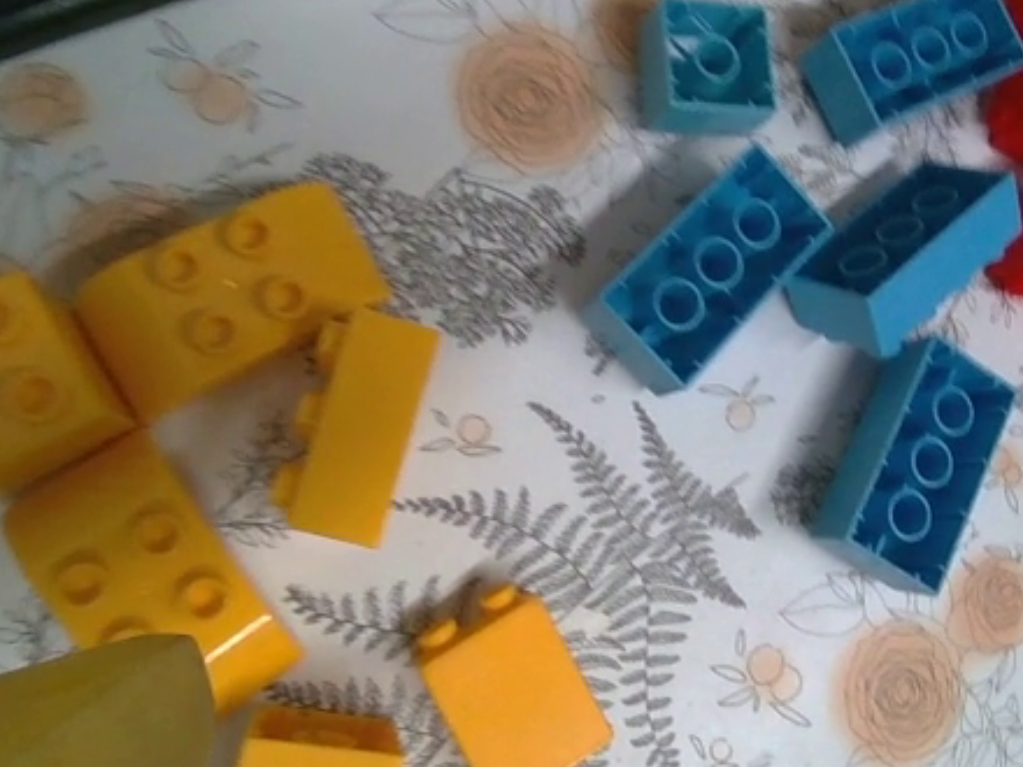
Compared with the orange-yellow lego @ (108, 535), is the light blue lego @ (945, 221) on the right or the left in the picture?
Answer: right
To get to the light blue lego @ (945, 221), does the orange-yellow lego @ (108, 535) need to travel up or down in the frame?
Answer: up
